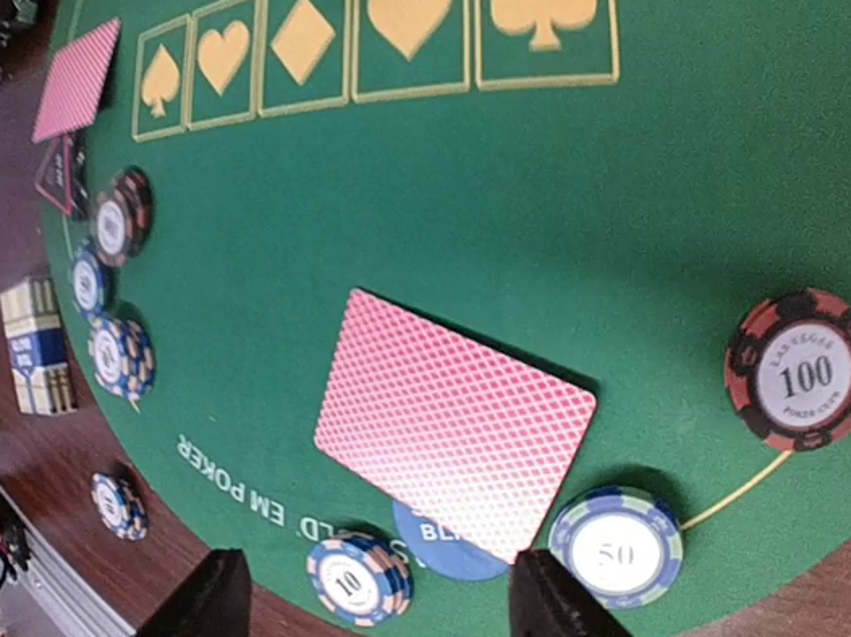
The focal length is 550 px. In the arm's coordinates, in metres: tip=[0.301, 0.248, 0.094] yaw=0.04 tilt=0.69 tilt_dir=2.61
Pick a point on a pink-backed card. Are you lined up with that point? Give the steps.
Pink-backed card: at (468, 434)
Going straight down, the gripper lands at: (523, 456)
Error right in the image: about -0.019 m
Error up in the image: about 0.005 m
Image right, in the arm's axes = (cos(yaw), sin(yaw)) = (cos(0.04), sin(0.04)) = (0.999, 0.040)
Image up, in the arm's axes = (-sin(yaw), cos(yaw)) = (-0.040, 0.999)
Move = error right * image right + error up * image up = -0.019 * (0.999, 0.040) + 0.005 * (-0.040, 0.999) = (-0.019, 0.004) m
Goal = tip + move = (0.301, 0.248) + (-0.019, 0.004) = (0.282, 0.252) m
Length of the move = sqrt((-0.019)^2 + 0.004^2) = 0.019 m
Lined up (within 0.02 m)? 0.019 < 0.02, so yes
